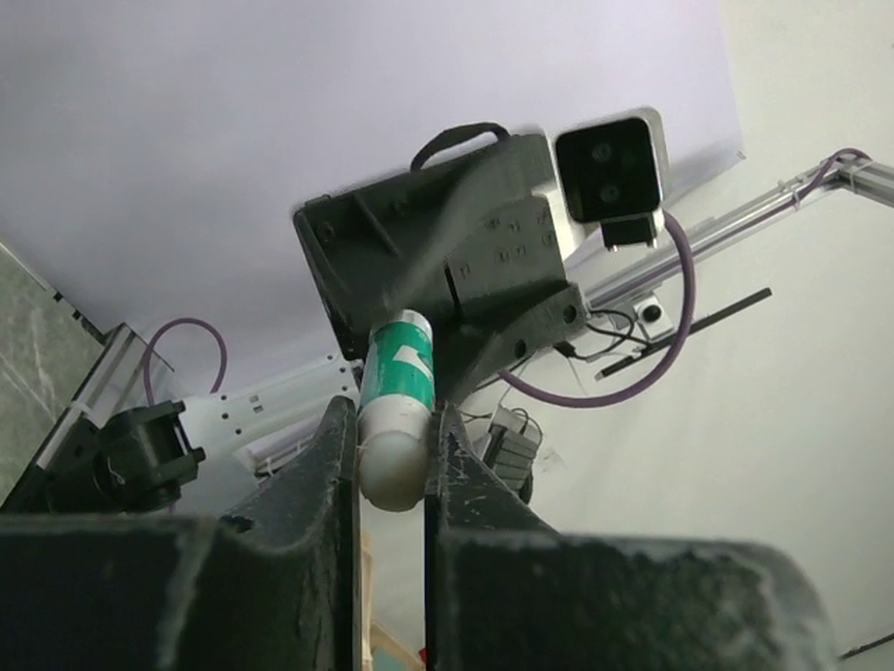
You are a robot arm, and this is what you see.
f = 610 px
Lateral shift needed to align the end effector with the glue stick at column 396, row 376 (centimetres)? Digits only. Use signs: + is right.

-0.2

